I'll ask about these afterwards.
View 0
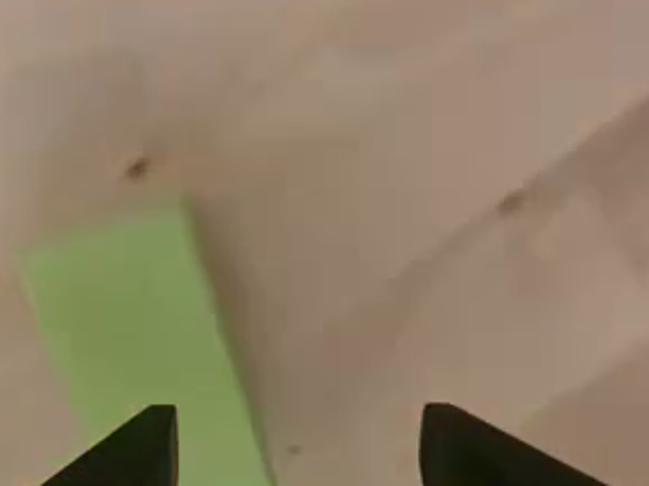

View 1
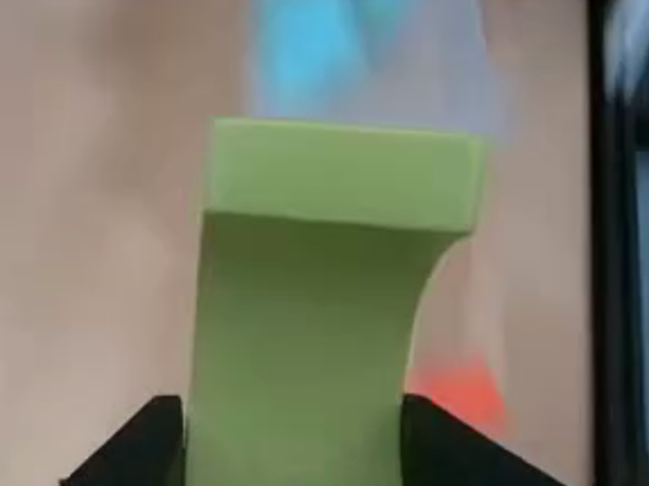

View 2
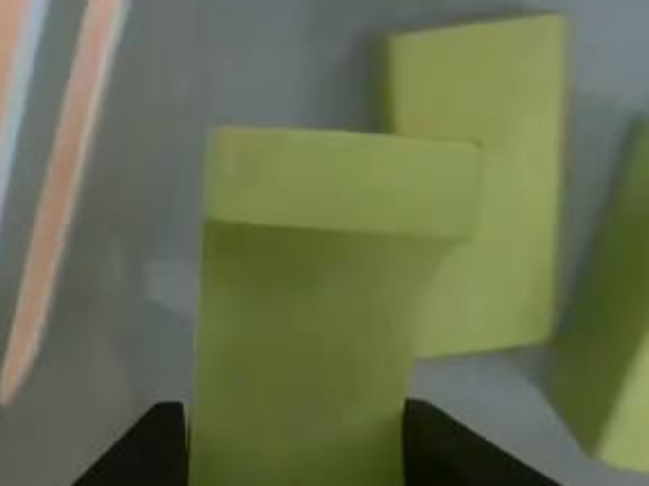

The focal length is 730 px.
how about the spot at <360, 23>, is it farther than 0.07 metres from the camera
Yes
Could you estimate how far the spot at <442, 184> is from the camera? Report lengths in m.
Roughly 0.090 metres
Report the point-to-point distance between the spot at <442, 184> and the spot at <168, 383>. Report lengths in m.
Roughly 0.098 metres
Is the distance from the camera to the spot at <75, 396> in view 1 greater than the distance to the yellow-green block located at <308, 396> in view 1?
Yes
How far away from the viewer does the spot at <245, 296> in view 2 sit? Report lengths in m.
Roughly 0.093 metres
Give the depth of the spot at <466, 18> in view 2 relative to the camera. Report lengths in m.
Roughly 0.151 metres
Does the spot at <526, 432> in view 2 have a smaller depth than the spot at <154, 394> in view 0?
No
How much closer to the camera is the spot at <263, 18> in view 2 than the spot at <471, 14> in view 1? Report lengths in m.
0.374 metres
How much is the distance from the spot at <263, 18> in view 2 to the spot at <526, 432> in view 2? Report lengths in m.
Roughly 0.107 metres
